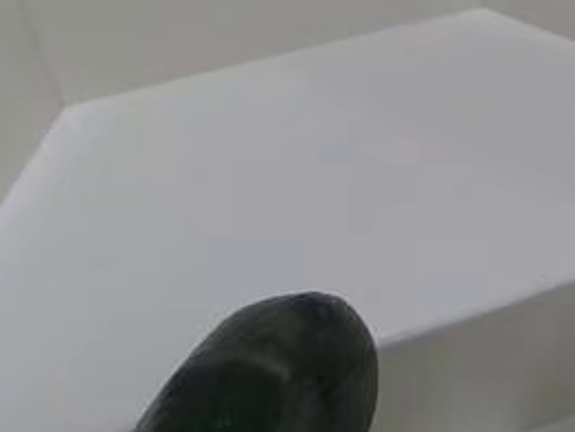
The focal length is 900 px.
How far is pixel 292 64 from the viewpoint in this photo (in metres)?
0.21

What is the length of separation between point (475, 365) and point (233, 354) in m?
0.06

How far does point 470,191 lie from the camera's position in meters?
0.17

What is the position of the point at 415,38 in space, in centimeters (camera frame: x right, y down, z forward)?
(3.0, -4.2, 21.0)

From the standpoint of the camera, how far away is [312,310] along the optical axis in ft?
0.30

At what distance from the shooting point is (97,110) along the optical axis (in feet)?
0.66

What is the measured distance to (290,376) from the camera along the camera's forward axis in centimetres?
7.7

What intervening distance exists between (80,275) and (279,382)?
9.6 centimetres

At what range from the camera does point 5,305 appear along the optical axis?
6.34 inches

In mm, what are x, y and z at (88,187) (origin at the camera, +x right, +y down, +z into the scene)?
(-38, -5, 183)

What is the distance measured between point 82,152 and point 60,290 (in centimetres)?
4.0

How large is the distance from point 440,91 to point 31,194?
86 mm

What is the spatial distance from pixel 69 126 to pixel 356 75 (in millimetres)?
62

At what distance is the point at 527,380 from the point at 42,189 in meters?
0.10

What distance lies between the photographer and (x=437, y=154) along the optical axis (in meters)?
0.18

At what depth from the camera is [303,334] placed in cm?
8.5

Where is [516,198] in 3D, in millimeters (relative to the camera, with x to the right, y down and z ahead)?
(44, -3, 169)

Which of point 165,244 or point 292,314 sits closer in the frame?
point 292,314

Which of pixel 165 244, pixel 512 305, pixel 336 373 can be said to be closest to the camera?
pixel 336 373

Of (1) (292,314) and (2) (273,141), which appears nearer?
(1) (292,314)

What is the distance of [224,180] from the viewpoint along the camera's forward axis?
0.594 feet

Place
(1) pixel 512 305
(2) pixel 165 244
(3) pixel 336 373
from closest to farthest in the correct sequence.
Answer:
(3) pixel 336 373 → (1) pixel 512 305 → (2) pixel 165 244
